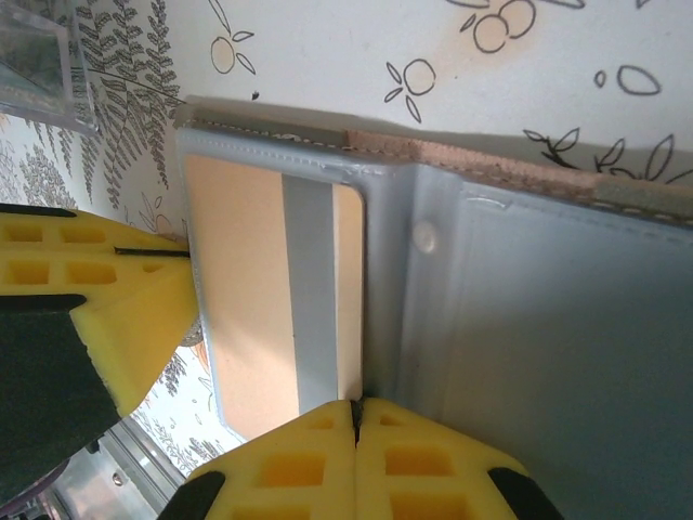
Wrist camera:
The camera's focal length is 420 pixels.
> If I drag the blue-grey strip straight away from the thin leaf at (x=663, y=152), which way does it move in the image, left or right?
Left
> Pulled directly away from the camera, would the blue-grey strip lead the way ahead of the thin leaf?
Yes
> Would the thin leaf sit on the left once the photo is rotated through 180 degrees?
Yes
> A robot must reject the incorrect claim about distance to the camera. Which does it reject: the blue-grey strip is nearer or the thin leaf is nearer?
The blue-grey strip is nearer
